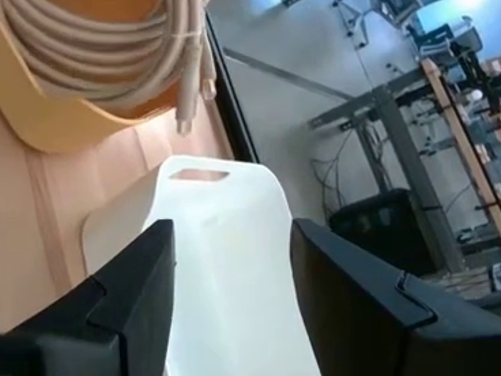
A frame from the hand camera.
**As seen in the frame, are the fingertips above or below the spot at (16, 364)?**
Above.

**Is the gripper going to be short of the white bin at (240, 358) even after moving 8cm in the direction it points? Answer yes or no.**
Yes.

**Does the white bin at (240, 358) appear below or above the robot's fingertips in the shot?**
Below.

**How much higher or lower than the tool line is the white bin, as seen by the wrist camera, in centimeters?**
down 20.3

